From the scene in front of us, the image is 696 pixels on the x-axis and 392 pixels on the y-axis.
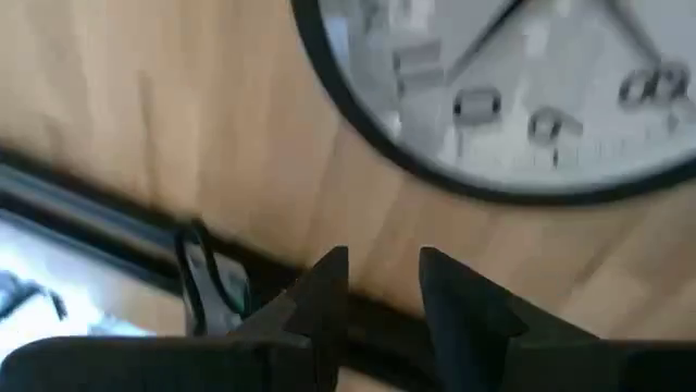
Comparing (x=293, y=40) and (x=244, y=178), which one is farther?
(x=244, y=178)

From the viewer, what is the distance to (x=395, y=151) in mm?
208

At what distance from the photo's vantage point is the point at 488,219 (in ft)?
0.710

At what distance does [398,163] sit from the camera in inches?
8.33

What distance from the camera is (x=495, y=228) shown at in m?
0.218

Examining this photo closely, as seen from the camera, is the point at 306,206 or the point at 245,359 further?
the point at 306,206

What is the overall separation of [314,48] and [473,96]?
87mm

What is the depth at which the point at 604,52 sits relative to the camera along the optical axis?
15.5 centimetres

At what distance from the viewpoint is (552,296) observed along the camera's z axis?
9.26 inches

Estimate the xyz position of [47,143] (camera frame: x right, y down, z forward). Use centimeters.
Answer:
(-25.0, -4.6, 28.8)

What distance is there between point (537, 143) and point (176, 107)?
221mm

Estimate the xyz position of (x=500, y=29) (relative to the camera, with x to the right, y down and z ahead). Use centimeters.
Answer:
(6.9, -7.7, 16.1)

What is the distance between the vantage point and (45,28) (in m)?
0.227

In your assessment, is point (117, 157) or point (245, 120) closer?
point (245, 120)

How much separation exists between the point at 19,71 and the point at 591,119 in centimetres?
37.1

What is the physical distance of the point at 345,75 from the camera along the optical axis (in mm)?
191

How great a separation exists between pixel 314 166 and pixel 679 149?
191 millimetres
